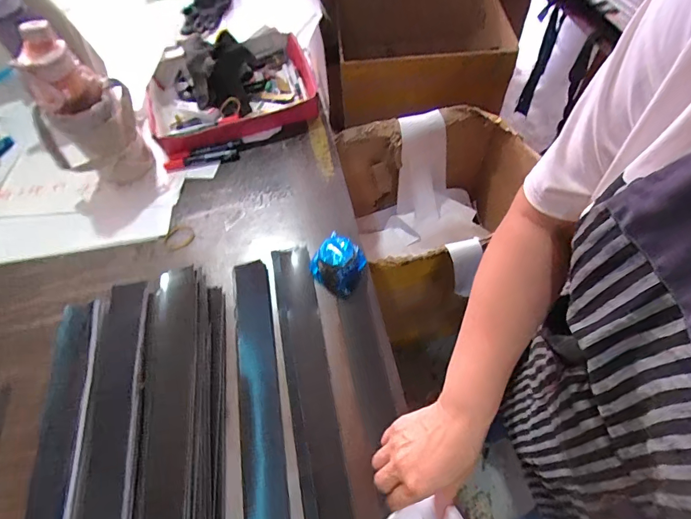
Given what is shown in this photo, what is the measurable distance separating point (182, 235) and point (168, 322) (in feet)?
0.487

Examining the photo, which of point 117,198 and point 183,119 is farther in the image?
point 183,119

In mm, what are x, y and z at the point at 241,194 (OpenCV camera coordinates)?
(-180, -112, 696)

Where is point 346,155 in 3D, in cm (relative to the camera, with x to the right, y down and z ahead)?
(0.2, -28.9, 112.3)

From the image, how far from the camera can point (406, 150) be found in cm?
116.3

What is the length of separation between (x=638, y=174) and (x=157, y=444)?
2.137 feet

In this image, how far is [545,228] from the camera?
0.369m

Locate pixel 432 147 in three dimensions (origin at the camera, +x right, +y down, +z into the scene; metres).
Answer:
(0.257, -0.332, 1.204)

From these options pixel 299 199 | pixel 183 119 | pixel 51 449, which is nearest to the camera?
pixel 51 449

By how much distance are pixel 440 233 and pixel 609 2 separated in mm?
684

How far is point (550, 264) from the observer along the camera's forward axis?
372 millimetres

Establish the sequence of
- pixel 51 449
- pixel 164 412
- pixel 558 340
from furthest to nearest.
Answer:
pixel 164 412
pixel 51 449
pixel 558 340

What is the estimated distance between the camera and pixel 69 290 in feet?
1.991

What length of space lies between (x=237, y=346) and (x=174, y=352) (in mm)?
105

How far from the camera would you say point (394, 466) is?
40.0 centimetres

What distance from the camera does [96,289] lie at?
61.0 cm

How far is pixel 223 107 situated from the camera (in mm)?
771

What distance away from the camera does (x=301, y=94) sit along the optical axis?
2.644 feet

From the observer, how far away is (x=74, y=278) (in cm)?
61.9

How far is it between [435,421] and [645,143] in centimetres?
28.9

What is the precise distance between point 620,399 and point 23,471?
2.071 feet

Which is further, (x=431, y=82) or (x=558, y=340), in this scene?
(x=431, y=82)
